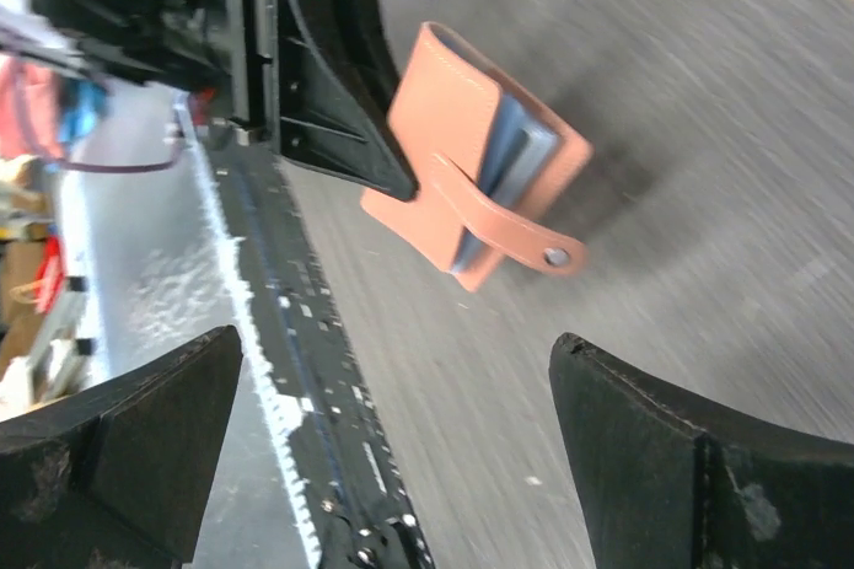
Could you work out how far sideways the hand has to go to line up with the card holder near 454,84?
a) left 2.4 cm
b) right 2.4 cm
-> b
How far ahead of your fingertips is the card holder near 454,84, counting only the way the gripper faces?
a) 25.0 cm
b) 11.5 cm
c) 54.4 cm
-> b
